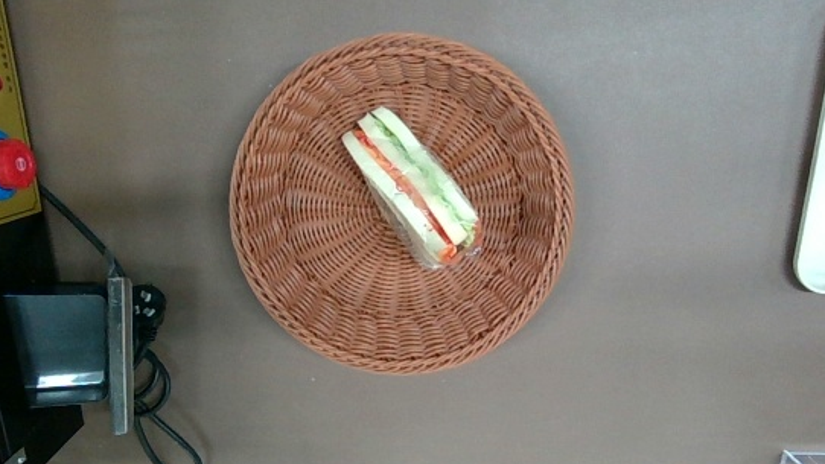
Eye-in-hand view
Query: What distance is the sandwich from the camera at?
Result: The sandwich is at a depth of 17.9 inches.
Query: Width of the reddish-brown woven basket greater than 20 inches?
Result: no
